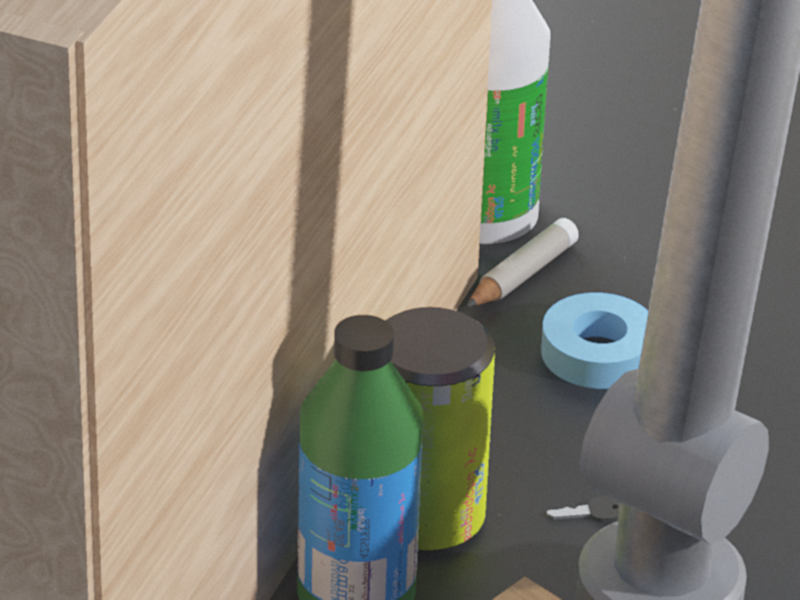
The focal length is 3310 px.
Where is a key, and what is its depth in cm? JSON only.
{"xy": [592, 510], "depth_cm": 181.2}
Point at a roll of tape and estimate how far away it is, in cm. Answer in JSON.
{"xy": [592, 322], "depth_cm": 193.5}
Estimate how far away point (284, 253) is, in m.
1.633
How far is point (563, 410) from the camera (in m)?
1.886
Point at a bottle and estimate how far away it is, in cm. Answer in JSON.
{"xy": [359, 472], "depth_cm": 167.0}
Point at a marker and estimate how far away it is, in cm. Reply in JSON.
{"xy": [525, 262], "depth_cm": 197.3}
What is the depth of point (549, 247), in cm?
198.8
